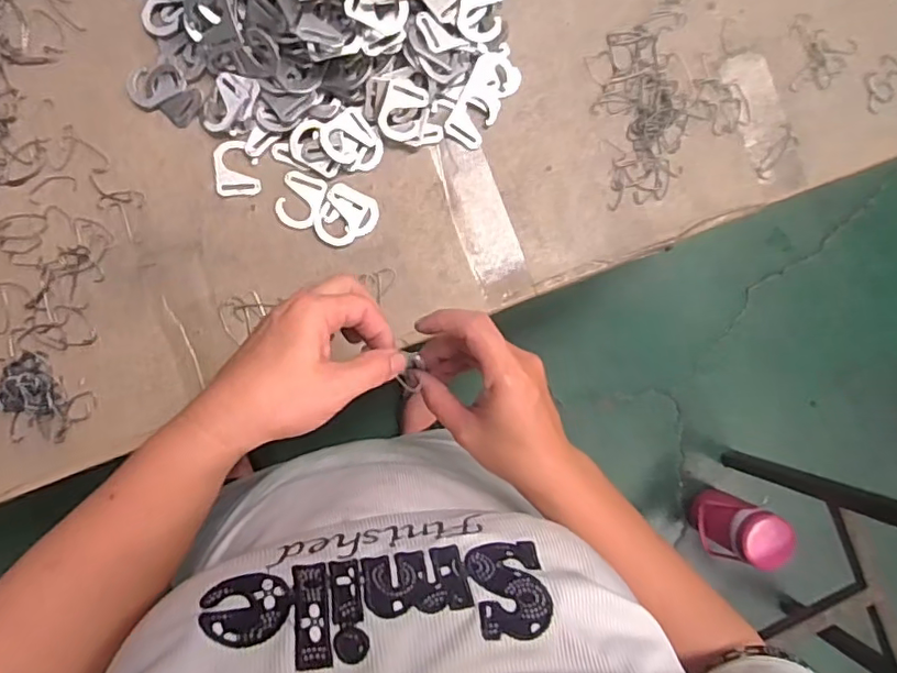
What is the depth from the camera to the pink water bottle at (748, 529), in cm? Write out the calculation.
Opposite edges: (688, 508), (795, 552)
Actual size parallel to the image plane ≈ 23.6 cm
Size in pixels = √((795 - 688)² + (552 - 508)²) = 116 px
Focal length ≈ 620 px
Depth = focal length · actual size / size in pixels = 620 · 23.6 / 116 = 126.1 cm
